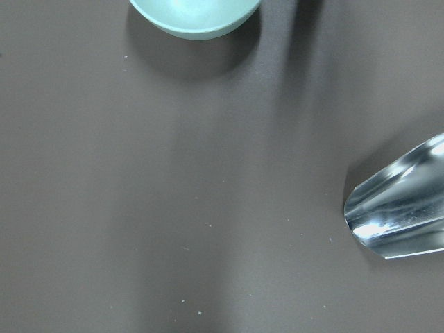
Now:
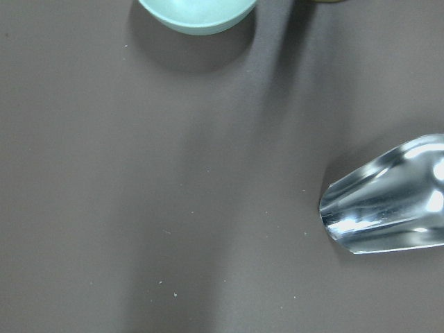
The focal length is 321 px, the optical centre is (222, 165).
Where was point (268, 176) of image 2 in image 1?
[287, 182]
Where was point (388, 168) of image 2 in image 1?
[415, 167]
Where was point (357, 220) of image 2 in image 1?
[384, 224]
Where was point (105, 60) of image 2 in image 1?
[105, 73]
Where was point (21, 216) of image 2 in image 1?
[33, 243]
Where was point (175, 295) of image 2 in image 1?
[200, 312]
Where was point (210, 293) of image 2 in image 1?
[235, 308]
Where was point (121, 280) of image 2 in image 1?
[142, 302]
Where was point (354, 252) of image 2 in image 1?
[386, 257]
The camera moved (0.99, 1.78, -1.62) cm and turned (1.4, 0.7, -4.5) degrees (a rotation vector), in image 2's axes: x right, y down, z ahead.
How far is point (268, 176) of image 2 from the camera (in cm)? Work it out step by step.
In image 1: (287, 182)
Lens distortion: small
Corrected for the turn = (287, 182) rotated by (-1.4, -0.7, 4.5) degrees = (281, 195)
Parallax in y = 195 - 176 = 19 px
Pixels from centre = 195 - 165 = 30 px
Depth = (focal length * move down - pixels from centre * move ahead) / parallax = (321 * 1.78 - 30 * (-1.62)) / 19 = (571.38 - (-48.6)) / 19 = 619.98 / 19 = 32.6 cm
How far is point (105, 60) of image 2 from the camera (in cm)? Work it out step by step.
In image 1: (105, 73)
Lens distortion: small
Corrected for the turn = (105, 73) rotated by (-1.4, -0.7, 4.5) degrees = (109, 72)
Parallax in y = 72 - 60 = 12 px
Pixels from centre = 72 - 165 = -93 px
Depth = (focal length * move down - pixels from centre * move ahead) / parallax = (321 * 1.78 - (-93) * (-1.62)) / 12 = (571.38 - 150.66) / 12 = 420.72 / 12 = 35.1 cm
